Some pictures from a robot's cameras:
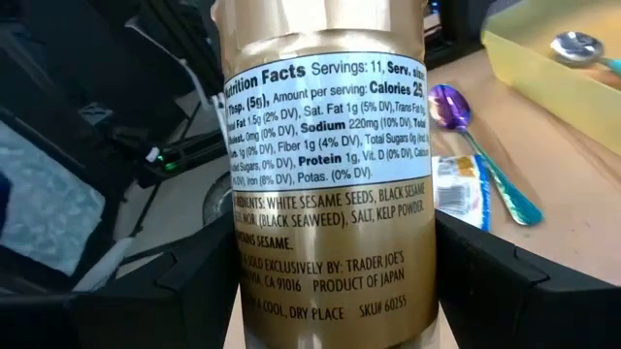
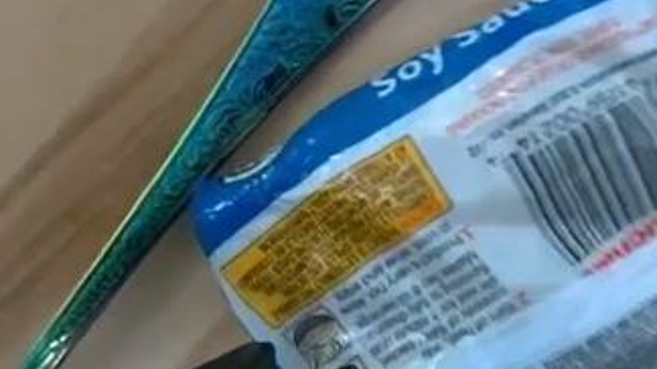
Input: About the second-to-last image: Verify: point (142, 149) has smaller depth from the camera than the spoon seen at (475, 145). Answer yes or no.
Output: no
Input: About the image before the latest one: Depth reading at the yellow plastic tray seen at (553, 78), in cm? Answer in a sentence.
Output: The camera is separated from the yellow plastic tray seen at (553, 78) by 28.4 cm.
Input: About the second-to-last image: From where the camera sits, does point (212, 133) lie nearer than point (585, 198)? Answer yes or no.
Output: no
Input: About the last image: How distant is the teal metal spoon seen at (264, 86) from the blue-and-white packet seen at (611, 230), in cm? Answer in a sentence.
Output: The estimated distance from the teal metal spoon seen at (264, 86) to the blue-and-white packet seen at (611, 230) is 6.6 cm.
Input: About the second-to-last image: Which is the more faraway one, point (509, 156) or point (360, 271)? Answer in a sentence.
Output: Given point (509, 156) and point (360, 271), the farther one from the lens is point (509, 156).
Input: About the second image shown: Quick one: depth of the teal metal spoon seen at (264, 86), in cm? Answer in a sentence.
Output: The camera sees the teal metal spoon seen at (264, 86) at a depth of 12.4 cm.
